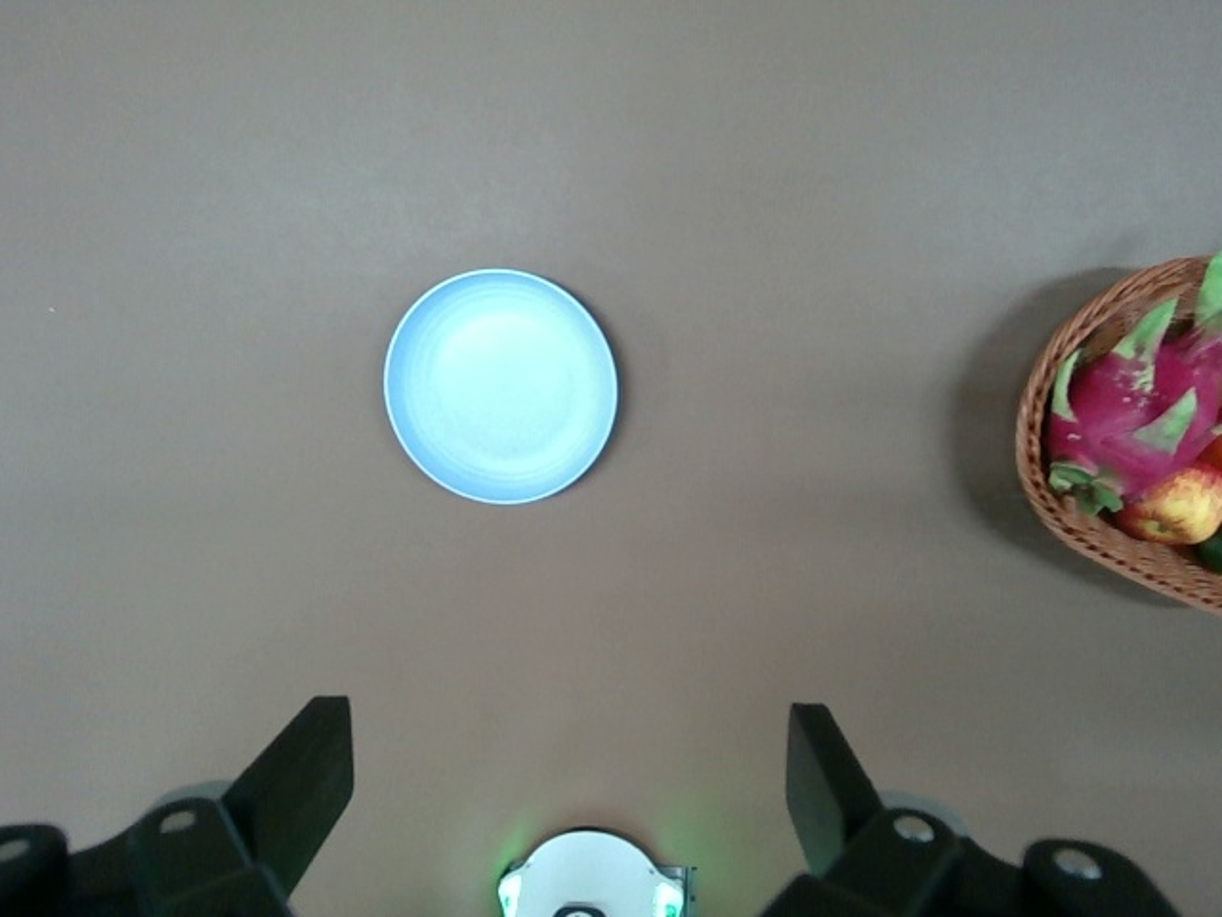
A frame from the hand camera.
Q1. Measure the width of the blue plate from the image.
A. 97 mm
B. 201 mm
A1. B

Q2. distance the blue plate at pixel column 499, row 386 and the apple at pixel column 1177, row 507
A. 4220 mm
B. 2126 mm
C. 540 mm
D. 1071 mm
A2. C

